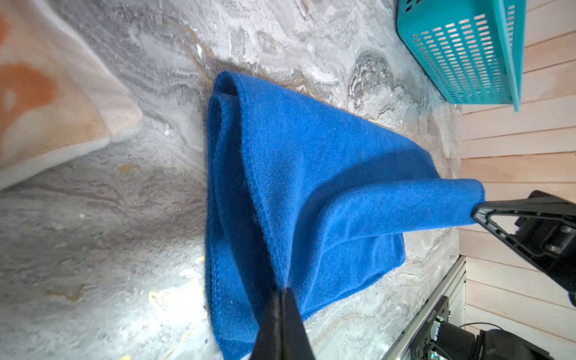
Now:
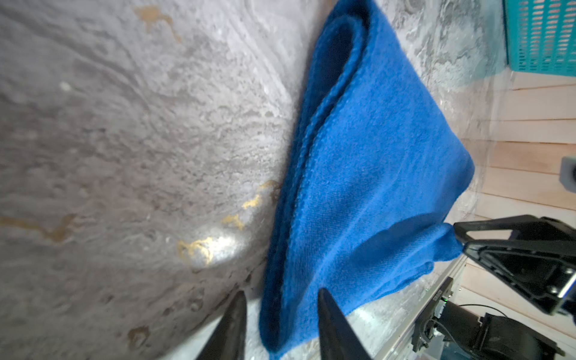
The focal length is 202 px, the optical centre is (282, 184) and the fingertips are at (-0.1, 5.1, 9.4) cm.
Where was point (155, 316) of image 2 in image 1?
[135, 348]
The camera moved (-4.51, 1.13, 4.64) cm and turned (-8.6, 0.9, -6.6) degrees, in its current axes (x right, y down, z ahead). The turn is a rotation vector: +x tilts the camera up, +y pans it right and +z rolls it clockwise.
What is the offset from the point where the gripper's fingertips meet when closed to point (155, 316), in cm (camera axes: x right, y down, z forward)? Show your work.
In image 1: (135, 348)
Lens distortion: small, but non-square pixels can throw off triangulation
Depth ≈ 7.7 cm
Right of the camera ≈ -4.8 cm
Down from the camera ≈ 4.7 cm
Offset = (right, down, depth) - fingertips = (-4.8, 4.7, 7.7) - (-0.1, 5.1, 9.4) = (-4.7, -0.4, -1.7) cm
Between the fingers? maybe
